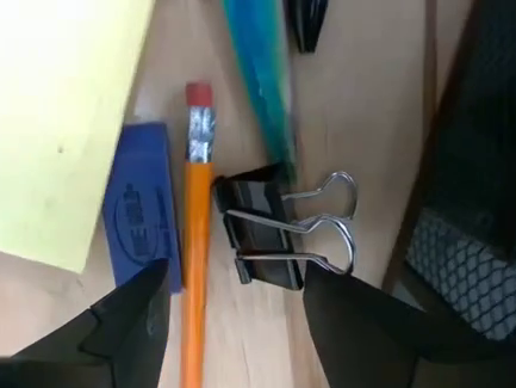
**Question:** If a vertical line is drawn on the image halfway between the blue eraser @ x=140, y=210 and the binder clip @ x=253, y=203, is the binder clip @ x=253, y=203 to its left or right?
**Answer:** right

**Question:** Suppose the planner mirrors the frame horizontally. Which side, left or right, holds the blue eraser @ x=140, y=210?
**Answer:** right

